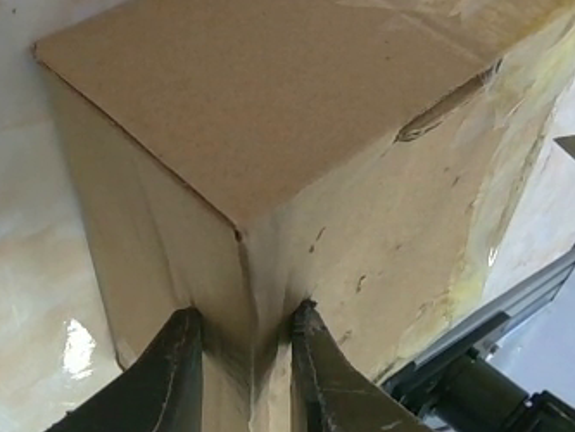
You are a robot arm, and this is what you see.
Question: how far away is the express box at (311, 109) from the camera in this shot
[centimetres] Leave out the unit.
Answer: 12

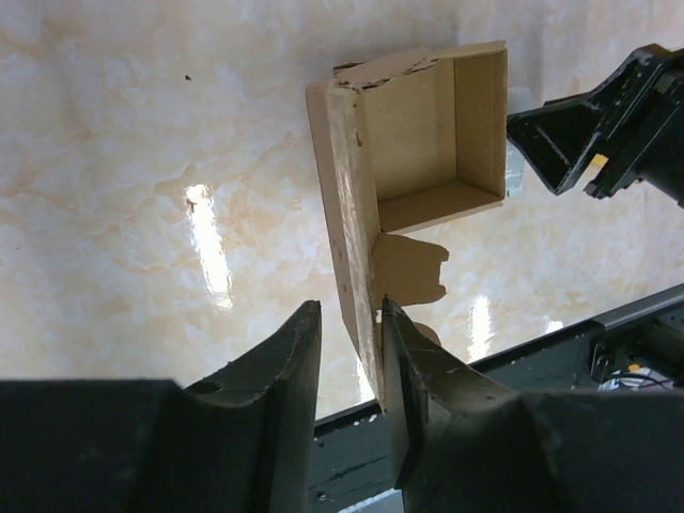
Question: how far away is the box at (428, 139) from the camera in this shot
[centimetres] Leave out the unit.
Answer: 33

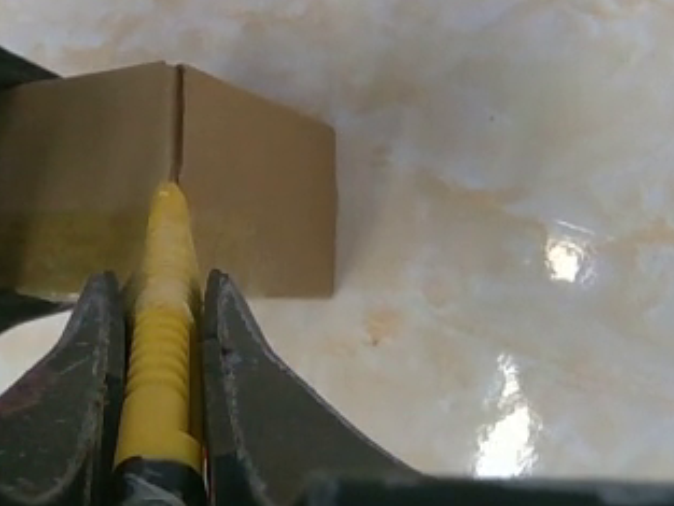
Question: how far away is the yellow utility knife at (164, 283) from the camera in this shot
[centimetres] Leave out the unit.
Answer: 13

